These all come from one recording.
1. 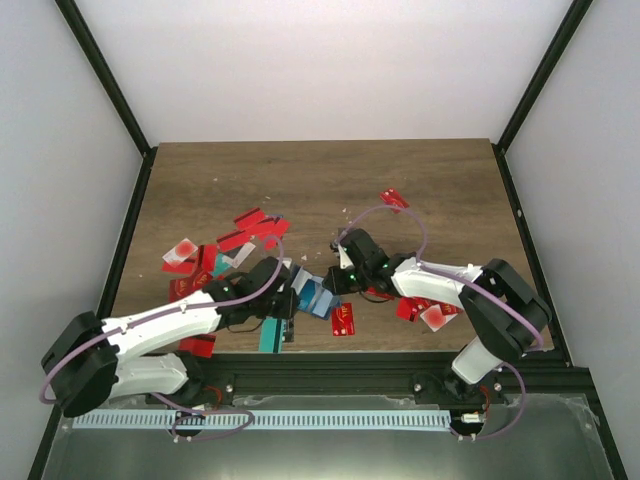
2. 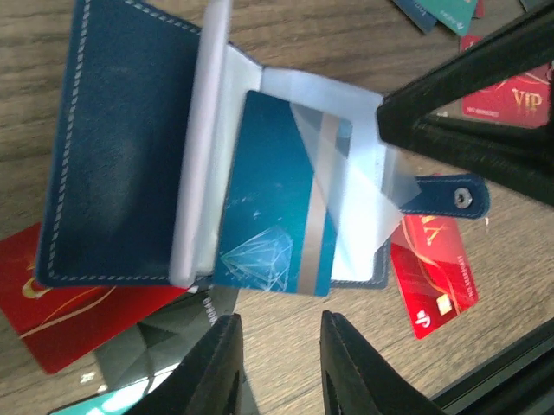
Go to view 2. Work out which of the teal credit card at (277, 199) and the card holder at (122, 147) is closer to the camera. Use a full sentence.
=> Between the card holder at (122, 147) and the teal credit card at (277, 199), the nearer to the camera turns out to be the card holder.
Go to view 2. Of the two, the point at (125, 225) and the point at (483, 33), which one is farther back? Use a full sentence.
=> As for the point at (125, 225) and the point at (483, 33), the farther away is the point at (483, 33).
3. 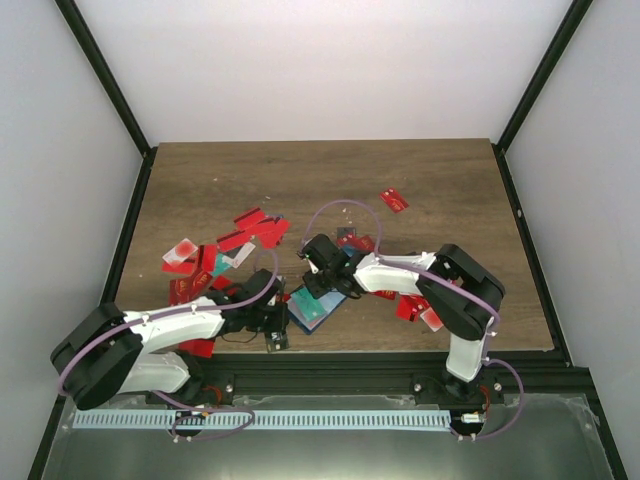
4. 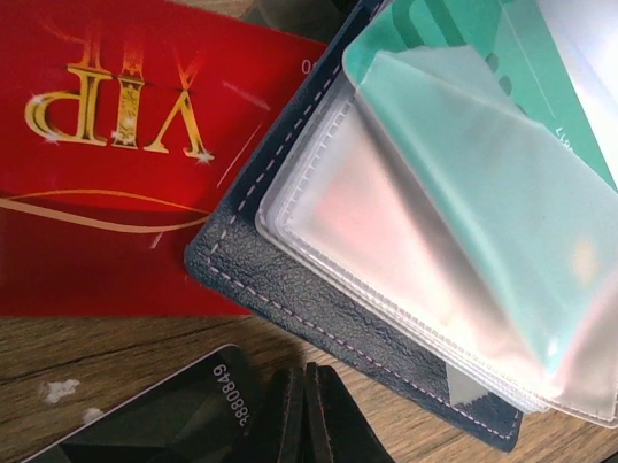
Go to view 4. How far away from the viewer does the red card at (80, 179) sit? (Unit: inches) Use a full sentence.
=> The depth of the red card at (80, 179) is 2.8 in.
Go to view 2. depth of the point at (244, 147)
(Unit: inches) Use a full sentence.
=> The image puts the point at (244, 147) at a depth of 5.7 in.
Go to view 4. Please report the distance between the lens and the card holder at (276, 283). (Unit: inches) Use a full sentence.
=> The card holder at (276, 283) is at a depth of 3.3 in.
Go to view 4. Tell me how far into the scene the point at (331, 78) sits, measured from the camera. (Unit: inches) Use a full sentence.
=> The depth of the point at (331, 78) is 3.2 in.
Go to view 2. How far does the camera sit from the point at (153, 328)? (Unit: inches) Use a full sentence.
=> Along the camera's viewing axis, the point at (153, 328) is 5.6 in out.
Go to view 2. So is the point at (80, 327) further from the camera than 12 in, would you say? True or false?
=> False.
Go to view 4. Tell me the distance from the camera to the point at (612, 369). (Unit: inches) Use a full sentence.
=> The camera is separated from the point at (612, 369) by 4.3 in.
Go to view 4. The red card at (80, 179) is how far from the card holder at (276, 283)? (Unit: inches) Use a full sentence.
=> The card holder at (276, 283) and the red card at (80, 179) are 1.5 in apart.
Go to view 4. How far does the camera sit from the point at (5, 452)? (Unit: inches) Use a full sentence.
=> The camera is separated from the point at (5, 452) by 2.9 in.
